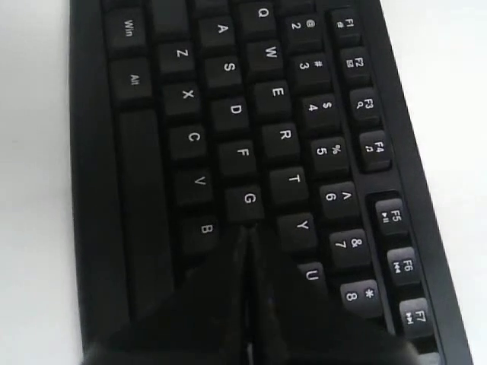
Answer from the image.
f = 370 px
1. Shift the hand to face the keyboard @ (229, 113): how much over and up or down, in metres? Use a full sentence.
For a straight-on approach to the keyboard @ (229, 113), shift the end effector 0.007 metres left and 0.040 metres up.
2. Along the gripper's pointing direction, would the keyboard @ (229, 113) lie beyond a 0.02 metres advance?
Yes
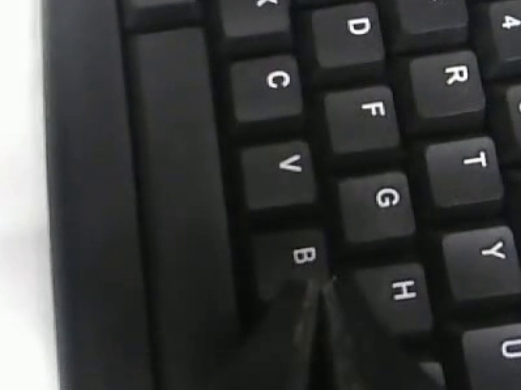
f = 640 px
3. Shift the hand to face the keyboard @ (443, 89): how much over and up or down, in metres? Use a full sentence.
For a straight-on approach to the keyboard @ (443, 89), shift the end effector 0.027 metres right and 0.044 metres up.
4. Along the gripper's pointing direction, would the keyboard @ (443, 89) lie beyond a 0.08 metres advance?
No
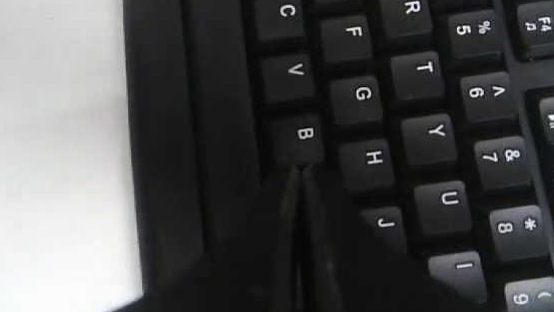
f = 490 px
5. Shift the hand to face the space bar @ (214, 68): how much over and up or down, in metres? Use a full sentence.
For a straight-on approach to the space bar @ (214, 68), shift the end effector 0.025 metres left and 0.027 metres up.
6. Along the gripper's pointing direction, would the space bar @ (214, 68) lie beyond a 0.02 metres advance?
Yes
